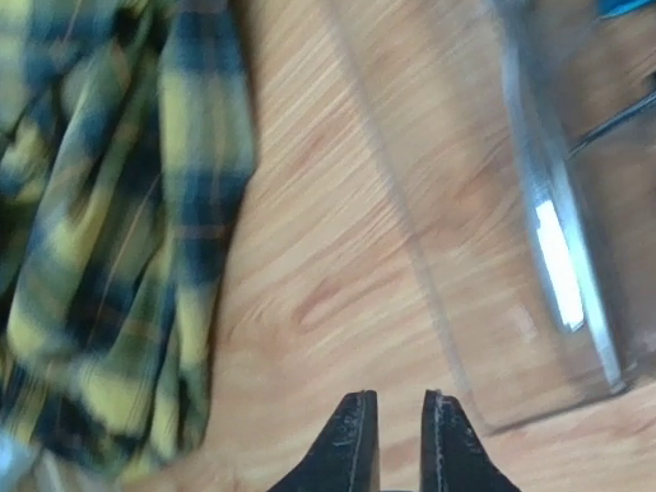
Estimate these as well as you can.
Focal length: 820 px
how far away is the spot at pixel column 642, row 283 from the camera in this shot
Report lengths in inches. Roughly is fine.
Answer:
Around 12 in.
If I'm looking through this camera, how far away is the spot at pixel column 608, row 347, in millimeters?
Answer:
Around 322 mm.
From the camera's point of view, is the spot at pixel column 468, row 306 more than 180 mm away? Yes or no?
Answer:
Yes.
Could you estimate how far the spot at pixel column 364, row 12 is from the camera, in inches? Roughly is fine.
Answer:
Around 17 in.
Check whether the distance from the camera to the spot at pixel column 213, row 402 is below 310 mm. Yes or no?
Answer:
No.
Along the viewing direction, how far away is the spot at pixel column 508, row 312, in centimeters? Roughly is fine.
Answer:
Around 36 cm.
